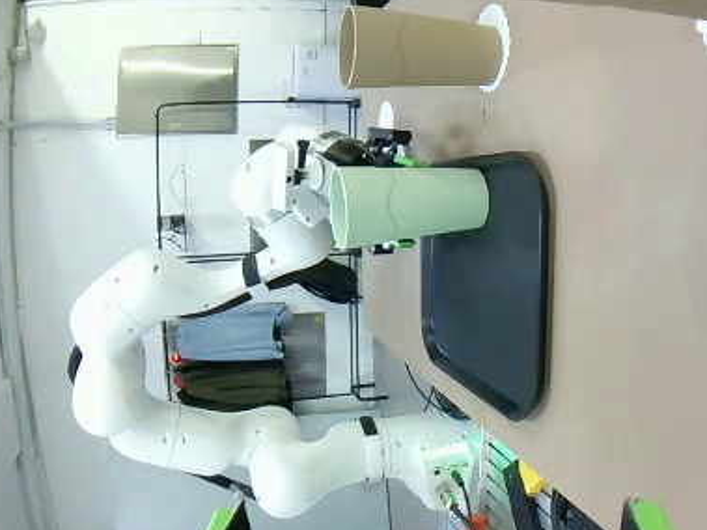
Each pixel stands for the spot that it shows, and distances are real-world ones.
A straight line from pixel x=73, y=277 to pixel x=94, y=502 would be 1.64 m long.
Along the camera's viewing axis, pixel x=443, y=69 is 0.66 m out.
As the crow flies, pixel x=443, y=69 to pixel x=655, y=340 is 0.36 m.
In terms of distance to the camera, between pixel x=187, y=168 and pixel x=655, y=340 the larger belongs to pixel x=187, y=168.
